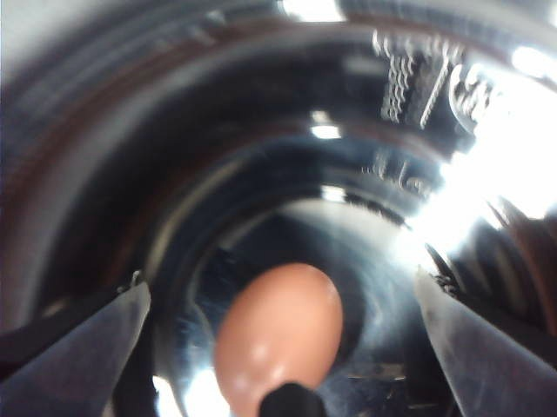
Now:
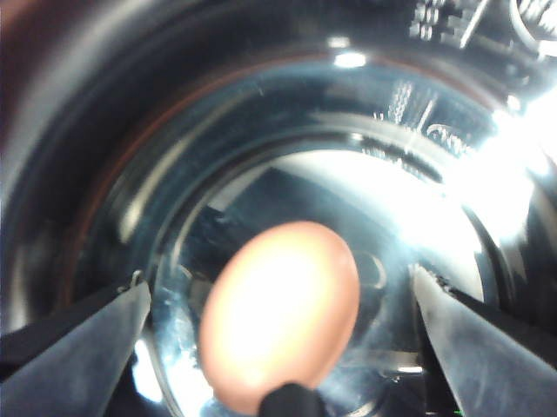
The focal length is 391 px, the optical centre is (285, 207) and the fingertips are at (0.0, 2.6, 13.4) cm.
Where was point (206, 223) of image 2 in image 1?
[217, 263]
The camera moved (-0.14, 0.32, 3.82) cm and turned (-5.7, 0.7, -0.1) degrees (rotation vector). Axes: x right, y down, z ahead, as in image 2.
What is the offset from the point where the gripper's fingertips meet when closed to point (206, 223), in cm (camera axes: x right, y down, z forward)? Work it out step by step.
Match in image 1: (217, 263)
Lens distortion: small
Corrected for the turn = (217, 263) rotated by (5.7, -0.7, 0.1) degrees = (213, 224)
Shift in x = 213 - 206 = 7 px, too small to triangulate
Estimated depth ≈ 16.0 cm
Right of the camera = (x - centre x) · depth / focal length = (206 - 285) · 16.0 / 391 = -3.2 cm
Down from the camera = (y - centre y) · depth / focal length = (223 - 207) · 16.0 / 391 = 0.7 cm
From the fingertips = (right, down, depth) - fingertips = (-3.2, 0.7, 16.0) - (0.0, 2.6, 13.4) = (-3.2, -1.9, 2.6) cm
Between the fingers? no
